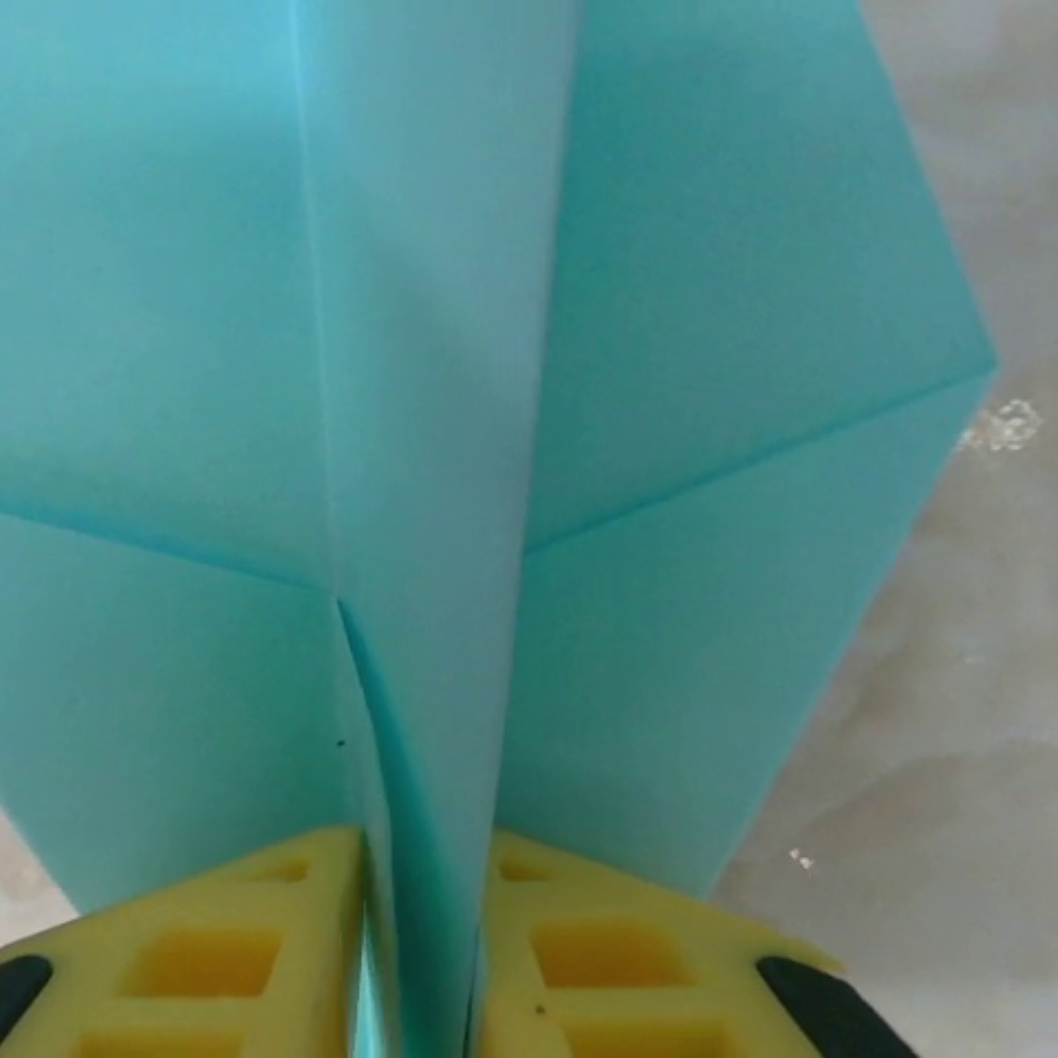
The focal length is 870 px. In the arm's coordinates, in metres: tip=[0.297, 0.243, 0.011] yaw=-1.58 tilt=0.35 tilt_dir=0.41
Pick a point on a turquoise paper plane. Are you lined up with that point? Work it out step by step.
Turquoise paper plane: pixel (137, 441)
Spot straight below the gripper: (407, 865)
Error right in the image: about -0.029 m
Error up in the image: about 0.046 m
Image right, in the arm's axes = (cos(yaw), sin(yaw)) = (cos(-1.58), sin(-1.58)) = (-0.009, -1.000)
Image up, in the arm's axes = (-sin(yaw), cos(yaw)) = (1.000, -0.009)
Move = error right * image right + error up * image up = -0.029 * (-0.009, -1.000) + 0.046 * (1.000, -0.009) = (0.046, 0.029) m
Target = tip + move = (0.297, 0.243) + (0.046, 0.029) = (0.343, 0.272) m
Distance to move = sqrt(0.046^2 + 0.029^2) = 0.054 m
Lined up (within 0.02 m)? 0.054 >= 0.02, so no
